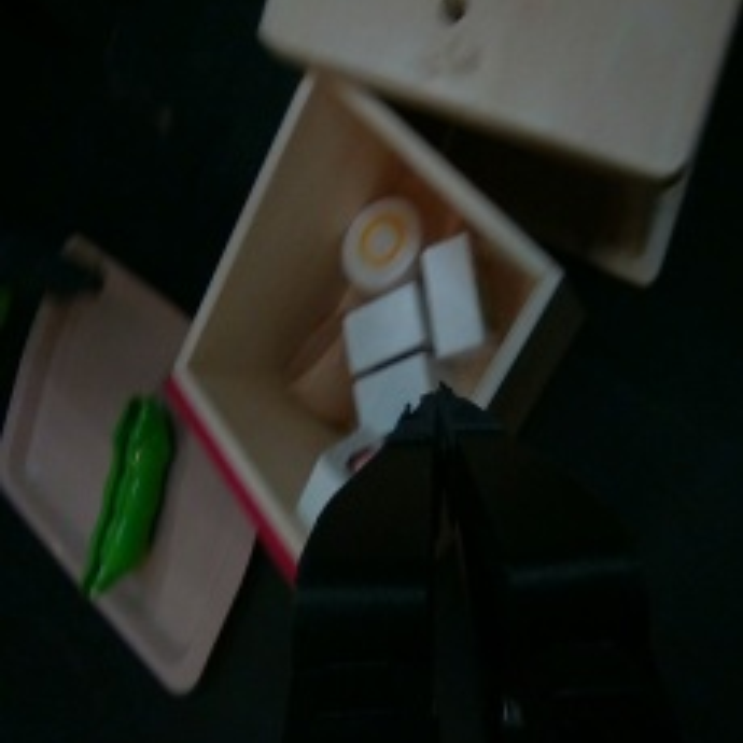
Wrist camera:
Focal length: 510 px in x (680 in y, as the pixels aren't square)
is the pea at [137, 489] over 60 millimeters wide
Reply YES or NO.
NO.
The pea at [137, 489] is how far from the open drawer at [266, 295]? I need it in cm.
14.3 centimeters.
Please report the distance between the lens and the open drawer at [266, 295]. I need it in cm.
23.1 centimeters.
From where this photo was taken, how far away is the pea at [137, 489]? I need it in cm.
29.9 centimeters.
